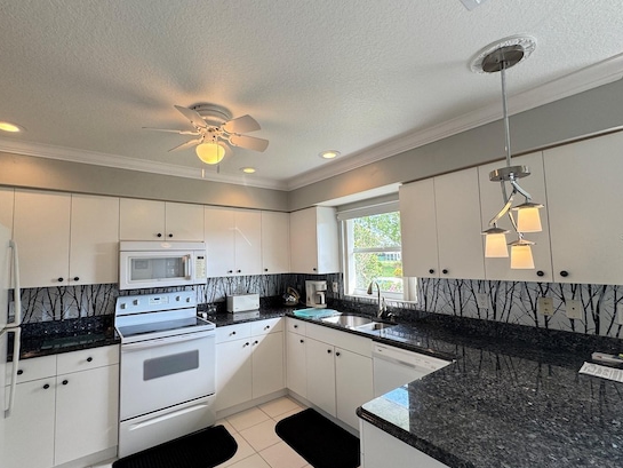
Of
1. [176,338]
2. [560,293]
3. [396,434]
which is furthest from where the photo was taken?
[176,338]

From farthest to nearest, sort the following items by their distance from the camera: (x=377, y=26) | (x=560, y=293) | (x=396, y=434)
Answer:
(x=560, y=293) → (x=377, y=26) → (x=396, y=434)

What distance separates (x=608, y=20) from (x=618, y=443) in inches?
61.4

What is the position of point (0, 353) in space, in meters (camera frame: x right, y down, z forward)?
(-1.55, 0.59, 1.40)

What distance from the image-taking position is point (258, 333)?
3.04m

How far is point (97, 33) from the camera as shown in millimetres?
1213

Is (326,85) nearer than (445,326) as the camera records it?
Yes

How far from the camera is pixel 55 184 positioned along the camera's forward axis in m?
2.36

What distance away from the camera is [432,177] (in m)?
2.36

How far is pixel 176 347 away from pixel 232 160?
1.76m

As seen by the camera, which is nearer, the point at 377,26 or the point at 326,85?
the point at 377,26

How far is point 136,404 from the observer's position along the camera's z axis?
227cm

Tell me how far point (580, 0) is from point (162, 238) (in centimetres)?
313

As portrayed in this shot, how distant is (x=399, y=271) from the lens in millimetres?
3044

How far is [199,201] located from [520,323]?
2.96m

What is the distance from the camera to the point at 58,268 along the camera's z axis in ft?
7.63

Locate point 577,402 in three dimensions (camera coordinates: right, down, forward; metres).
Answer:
(1.04, 0.66, 1.22)

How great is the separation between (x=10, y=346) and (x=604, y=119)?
4.02m

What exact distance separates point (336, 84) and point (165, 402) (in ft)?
8.82

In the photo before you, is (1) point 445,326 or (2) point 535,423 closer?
(2) point 535,423

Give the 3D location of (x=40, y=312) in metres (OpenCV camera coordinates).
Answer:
(-2.30, 0.67, 2.41)

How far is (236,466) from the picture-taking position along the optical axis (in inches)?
83.9

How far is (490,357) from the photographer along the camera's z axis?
1762mm
